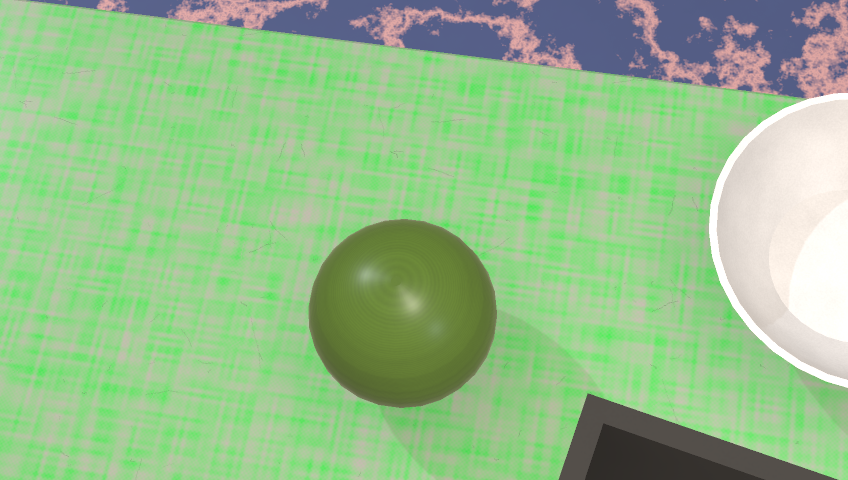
Q1. Need to know if pixel column 523, row 124 is further from the camera than pixel column 323, row 350. Write 1 for yes and 0 for no.
A1. 1

Q2. camera to pixel column 543, row 424 distance pls
(in millimetres) No need to be exact. Answer in a sentence.
A2. Looking through the camera, pixel column 543, row 424 is about 505 millimetres away.

Q3. Estimate the real-world distance between the ball at column 402, row 313 and pixel column 523, row 124. (in millimetres) No need to be exact. Answer in a sentence.
A3. Between the ball at column 402, row 313 and pixel column 523, row 124, the distance is 140 millimetres.

